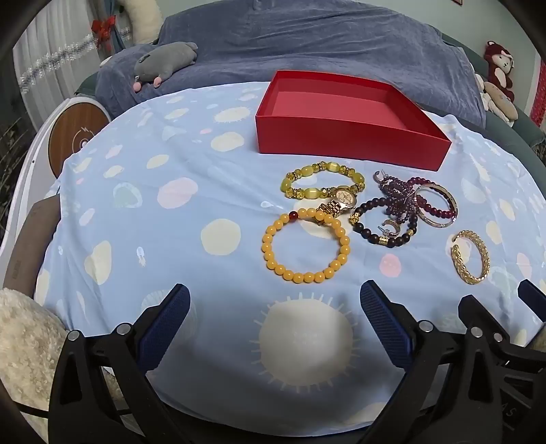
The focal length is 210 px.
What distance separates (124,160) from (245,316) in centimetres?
29.8

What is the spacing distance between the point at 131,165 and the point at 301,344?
304 mm

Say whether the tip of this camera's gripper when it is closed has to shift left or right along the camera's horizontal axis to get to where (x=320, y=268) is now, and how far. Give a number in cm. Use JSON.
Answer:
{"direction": "right", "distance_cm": 3.5}

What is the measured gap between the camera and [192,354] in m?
0.111

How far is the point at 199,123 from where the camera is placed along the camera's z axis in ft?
0.993

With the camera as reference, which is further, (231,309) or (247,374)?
(231,309)

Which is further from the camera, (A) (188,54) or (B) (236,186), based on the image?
(A) (188,54)

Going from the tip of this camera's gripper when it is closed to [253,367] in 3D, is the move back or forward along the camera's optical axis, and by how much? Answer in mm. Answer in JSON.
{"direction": "back", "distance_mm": 24}

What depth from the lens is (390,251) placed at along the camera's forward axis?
5.96 inches

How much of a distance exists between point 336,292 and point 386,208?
0.100 meters

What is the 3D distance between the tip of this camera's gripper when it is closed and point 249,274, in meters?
0.023

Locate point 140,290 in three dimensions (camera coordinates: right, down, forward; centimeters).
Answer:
(-10.6, 5.5, 13.7)

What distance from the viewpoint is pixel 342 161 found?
0.722 feet

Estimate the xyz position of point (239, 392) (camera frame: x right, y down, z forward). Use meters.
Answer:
(-0.021, 0.104, 0.096)

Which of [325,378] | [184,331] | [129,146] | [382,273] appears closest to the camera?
[325,378]

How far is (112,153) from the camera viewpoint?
11.13 inches

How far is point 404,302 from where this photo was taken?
0.124m

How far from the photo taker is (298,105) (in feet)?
1.059

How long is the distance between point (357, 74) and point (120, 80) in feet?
3.895

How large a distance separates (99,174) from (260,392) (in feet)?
1.178

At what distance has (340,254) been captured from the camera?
0.148 m

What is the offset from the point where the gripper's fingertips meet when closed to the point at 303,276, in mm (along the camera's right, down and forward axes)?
(22, 3, 12)

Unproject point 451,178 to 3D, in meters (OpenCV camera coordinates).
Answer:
(0.242, -0.059, 0.205)

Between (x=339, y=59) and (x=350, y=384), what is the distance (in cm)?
124.7

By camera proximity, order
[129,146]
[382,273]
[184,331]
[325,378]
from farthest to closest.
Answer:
[129,146] → [382,273] → [184,331] → [325,378]

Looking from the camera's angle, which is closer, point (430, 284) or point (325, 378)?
point (325, 378)

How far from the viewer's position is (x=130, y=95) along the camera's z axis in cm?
75.0
